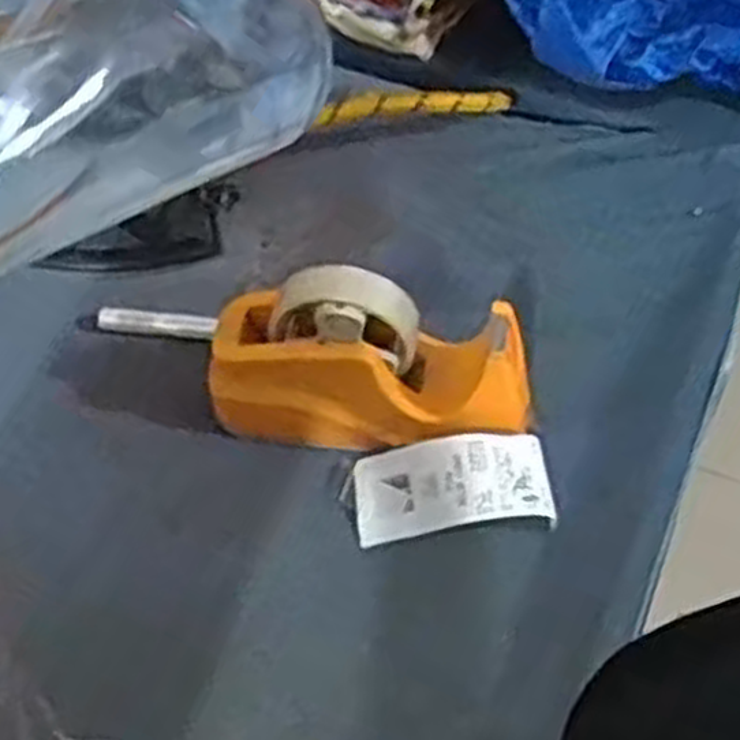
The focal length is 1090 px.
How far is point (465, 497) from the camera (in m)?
0.655
